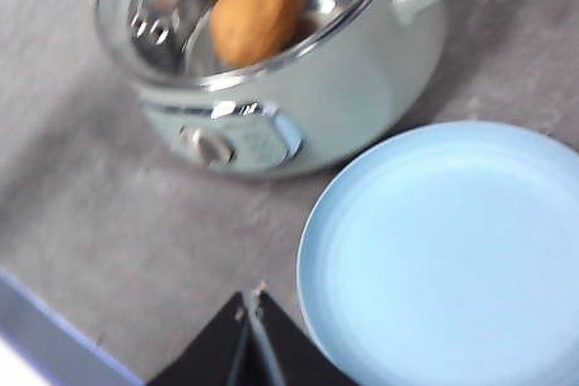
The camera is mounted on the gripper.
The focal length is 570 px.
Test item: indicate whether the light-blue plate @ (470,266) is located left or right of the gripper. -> right
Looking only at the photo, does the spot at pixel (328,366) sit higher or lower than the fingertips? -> lower
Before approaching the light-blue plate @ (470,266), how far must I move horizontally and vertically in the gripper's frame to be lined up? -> 14.2 cm to the right / 10.5 cm down
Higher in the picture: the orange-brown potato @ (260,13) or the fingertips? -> the orange-brown potato @ (260,13)
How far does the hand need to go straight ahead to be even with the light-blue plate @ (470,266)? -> 21.4 cm
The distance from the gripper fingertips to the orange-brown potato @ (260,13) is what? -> 33.5 cm
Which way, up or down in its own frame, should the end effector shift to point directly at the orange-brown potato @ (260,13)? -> up
